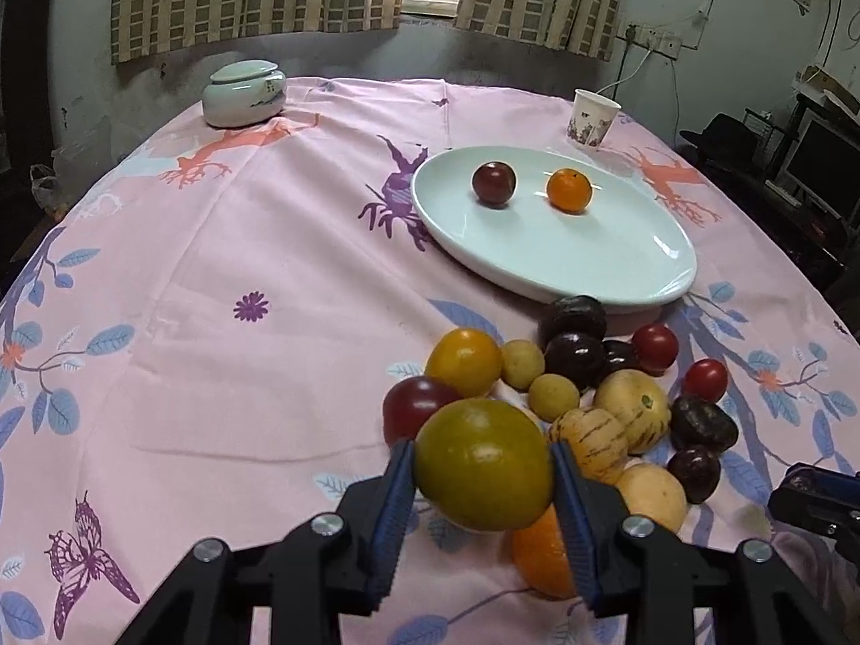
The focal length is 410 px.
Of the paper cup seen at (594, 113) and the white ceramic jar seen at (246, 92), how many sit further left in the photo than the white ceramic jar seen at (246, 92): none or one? None
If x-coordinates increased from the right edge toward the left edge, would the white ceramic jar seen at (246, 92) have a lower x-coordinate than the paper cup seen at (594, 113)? No
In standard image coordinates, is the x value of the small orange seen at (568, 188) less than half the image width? No
